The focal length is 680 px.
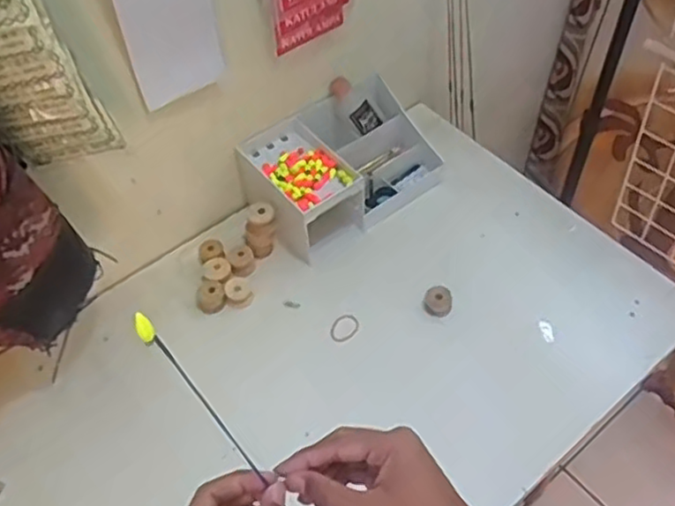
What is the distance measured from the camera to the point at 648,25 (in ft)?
3.36

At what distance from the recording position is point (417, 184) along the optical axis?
2.926ft

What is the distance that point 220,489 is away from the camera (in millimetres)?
438

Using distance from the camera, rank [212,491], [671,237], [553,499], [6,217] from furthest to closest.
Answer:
[553,499] → [671,237] → [6,217] → [212,491]

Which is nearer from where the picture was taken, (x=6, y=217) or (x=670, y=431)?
(x=6, y=217)

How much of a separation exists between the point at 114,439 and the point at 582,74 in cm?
93.0

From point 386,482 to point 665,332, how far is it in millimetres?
480

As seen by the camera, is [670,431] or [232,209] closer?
[232,209]

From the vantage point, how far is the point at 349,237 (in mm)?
833

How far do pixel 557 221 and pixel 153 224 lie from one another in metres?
0.50

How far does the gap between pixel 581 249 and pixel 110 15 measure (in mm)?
581

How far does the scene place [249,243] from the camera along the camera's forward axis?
2.739 feet

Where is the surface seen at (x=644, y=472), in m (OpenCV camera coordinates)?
(0.611, 0.438, 1.325)

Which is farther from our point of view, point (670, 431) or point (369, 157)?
point (670, 431)

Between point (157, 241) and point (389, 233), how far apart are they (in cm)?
28.4

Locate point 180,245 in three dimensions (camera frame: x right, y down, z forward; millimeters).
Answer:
(-196, -9, 853)

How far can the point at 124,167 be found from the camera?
0.74m

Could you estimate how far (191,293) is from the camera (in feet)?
2.66

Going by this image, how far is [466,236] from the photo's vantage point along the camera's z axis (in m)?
0.84

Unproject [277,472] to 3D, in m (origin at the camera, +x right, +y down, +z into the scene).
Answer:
(-0.040, 0.148, 0.455)

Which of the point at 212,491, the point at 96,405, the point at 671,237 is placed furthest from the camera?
the point at 671,237

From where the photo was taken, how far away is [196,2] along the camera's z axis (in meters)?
0.66

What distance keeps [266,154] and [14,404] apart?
404mm
